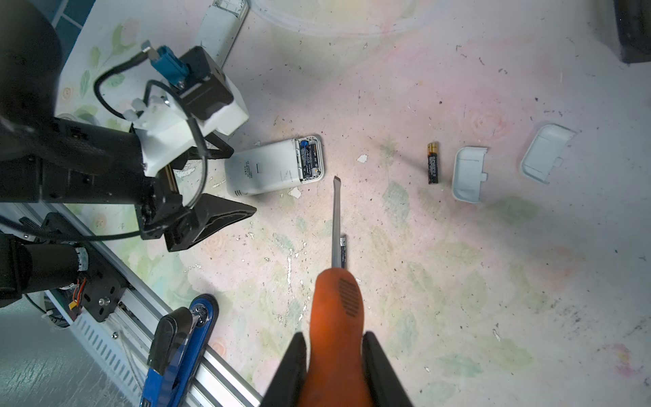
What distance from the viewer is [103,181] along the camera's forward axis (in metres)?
0.171

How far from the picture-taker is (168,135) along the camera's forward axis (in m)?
0.191

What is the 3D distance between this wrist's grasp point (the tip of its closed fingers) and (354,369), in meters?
0.024

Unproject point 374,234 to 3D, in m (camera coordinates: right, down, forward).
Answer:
(0.052, 0.024, 0.273)

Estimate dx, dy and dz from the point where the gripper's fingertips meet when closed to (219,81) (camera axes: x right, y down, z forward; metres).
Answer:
(-0.080, -0.140, 0.072)

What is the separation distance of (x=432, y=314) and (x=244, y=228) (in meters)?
0.251

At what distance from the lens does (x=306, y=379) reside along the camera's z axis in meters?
0.074

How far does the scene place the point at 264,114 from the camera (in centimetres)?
31.8

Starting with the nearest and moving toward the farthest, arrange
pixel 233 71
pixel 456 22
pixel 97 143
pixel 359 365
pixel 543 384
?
pixel 359 365
pixel 97 143
pixel 543 384
pixel 456 22
pixel 233 71

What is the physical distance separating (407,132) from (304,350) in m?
0.255

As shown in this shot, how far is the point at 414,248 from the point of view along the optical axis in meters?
0.262

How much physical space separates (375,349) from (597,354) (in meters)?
0.289

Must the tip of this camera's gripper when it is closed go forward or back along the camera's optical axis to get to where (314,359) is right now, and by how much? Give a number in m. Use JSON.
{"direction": "back", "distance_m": 0.018}

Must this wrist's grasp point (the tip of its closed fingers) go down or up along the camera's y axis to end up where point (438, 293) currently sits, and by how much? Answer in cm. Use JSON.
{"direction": "down", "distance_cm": 3.2}

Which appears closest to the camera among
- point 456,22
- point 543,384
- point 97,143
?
point 97,143

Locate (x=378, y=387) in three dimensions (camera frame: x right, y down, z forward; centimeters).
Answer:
(1.4, 4.7, 6.6)

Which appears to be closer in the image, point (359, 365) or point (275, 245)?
point (359, 365)

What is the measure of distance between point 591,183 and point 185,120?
0.385m

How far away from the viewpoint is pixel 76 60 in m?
0.410

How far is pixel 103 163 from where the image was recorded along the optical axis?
0.548ft

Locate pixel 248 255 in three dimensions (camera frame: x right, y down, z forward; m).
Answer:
(-0.111, 0.054, 0.307)

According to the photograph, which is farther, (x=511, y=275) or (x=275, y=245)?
(x=275, y=245)

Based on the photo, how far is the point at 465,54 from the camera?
10.46 inches

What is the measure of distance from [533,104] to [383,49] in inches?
6.93

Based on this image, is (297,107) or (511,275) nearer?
(511,275)

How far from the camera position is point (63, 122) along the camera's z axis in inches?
6.28

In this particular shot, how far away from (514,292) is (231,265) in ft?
1.095
